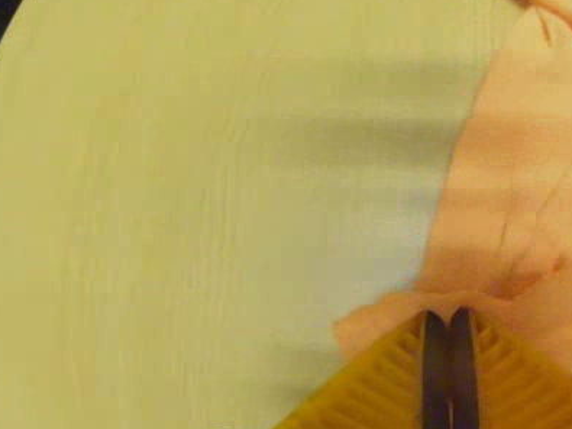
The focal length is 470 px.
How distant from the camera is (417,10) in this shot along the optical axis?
0.23m

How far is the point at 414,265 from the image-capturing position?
8.11 inches

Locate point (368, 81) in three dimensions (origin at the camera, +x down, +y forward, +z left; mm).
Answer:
(-80, 233, -42)

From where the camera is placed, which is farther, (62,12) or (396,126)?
(62,12)

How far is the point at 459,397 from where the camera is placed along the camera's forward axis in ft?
0.32

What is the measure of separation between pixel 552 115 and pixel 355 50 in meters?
0.12

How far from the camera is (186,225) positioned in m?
0.25

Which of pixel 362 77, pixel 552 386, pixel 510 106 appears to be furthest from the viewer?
pixel 362 77

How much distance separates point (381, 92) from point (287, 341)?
0.15m

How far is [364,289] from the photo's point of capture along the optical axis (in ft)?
0.70

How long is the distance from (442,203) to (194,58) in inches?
7.29

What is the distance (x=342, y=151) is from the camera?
0.754 feet

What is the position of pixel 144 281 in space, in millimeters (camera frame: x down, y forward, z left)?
(46, 256, 83)

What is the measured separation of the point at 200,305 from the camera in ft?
0.79

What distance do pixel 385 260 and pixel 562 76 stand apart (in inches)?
5.31

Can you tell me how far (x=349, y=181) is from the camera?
225 mm

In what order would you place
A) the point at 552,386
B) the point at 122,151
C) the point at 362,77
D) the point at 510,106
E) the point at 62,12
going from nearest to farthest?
1. the point at 552,386
2. the point at 510,106
3. the point at 362,77
4. the point at 122,151
5. the point at 62,12

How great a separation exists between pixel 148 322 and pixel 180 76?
0.548 feet

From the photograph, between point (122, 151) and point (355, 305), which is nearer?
point (355, 305)

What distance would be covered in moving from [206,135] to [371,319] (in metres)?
0.14

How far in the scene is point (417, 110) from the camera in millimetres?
220

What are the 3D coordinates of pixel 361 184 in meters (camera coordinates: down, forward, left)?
(-0.016, 0.223, -0.037)

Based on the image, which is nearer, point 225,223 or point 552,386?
point 552,386
